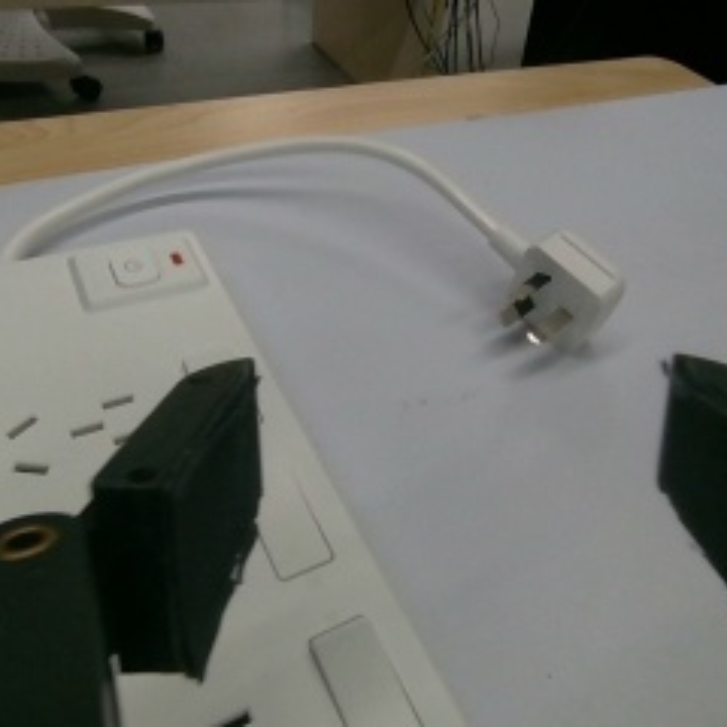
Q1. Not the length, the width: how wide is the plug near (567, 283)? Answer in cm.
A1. 3.8 centimetres

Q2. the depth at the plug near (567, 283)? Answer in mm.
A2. 230 millimetres

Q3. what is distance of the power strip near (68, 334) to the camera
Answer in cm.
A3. 18.8 centimetres

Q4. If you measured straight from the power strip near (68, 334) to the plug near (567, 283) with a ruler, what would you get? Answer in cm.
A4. 16.1 centimetres

